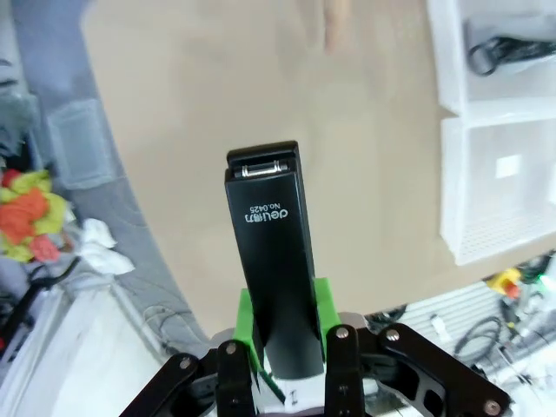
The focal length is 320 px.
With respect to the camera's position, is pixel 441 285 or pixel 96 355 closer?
pixel 441 285

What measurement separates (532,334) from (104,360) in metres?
1.818

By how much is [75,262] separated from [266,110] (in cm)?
141.8

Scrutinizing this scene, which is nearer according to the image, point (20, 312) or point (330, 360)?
point (330, 360)

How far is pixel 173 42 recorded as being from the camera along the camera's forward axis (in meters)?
0.309

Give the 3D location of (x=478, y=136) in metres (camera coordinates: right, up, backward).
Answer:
(0.338, 0.128, -0.427)

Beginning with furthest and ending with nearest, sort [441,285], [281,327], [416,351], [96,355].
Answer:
[96,355]
[441,285]
[281,327]
[416,351]

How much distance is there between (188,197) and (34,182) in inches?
47.10

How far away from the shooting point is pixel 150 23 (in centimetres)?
29.3

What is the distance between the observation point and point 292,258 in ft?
0.394

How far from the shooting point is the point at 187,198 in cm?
39.7

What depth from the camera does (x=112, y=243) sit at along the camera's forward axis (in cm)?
132.4

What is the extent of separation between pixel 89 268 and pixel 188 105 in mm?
1356

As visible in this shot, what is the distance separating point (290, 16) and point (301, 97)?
0.332 ft

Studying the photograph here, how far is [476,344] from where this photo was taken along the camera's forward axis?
918 mm

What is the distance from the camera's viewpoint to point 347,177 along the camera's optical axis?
425 mm

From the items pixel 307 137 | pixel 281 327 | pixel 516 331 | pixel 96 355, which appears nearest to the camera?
pixel 281 327

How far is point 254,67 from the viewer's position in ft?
1.113

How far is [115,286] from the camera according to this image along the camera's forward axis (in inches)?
56.14

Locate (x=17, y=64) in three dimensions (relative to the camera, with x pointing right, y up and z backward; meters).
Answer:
(-1.038, 0.616, -0.874)

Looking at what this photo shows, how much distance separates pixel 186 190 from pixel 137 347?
1412mm

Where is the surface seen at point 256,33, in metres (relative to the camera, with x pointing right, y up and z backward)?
(-0.017, 0.209, -0.321)

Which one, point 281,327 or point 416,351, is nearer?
point 416,351
